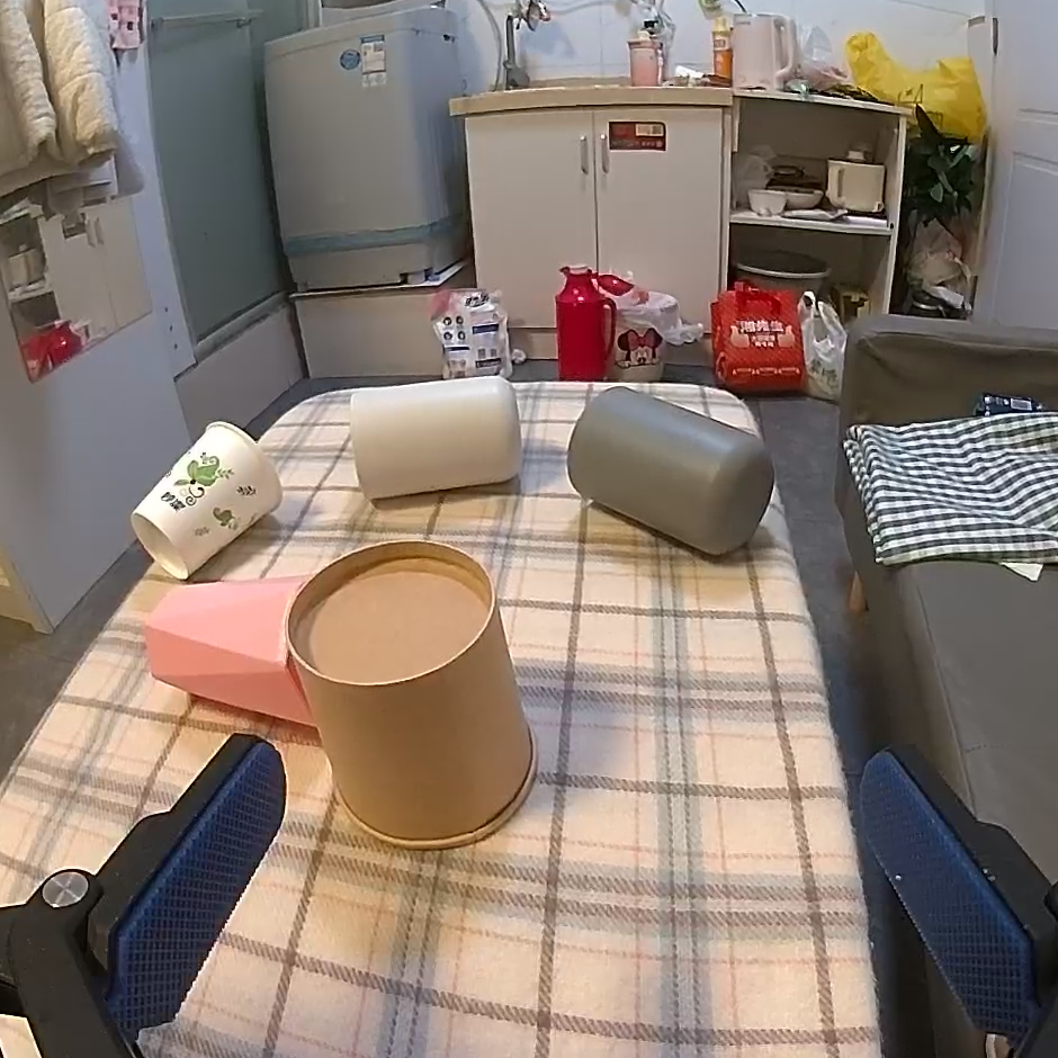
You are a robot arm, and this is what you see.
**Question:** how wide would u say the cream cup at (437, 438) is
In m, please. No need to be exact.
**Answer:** 0.07 m

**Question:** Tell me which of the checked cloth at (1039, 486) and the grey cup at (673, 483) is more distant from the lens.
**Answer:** the checked cloth

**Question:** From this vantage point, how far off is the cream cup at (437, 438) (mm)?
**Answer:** 415 mm

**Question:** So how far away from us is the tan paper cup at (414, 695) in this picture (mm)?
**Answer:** 205 mm

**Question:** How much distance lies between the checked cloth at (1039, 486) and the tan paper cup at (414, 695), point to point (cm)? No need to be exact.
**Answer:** 82 cm

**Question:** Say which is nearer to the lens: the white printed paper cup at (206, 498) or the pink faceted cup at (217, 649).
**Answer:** the pink faceted cup

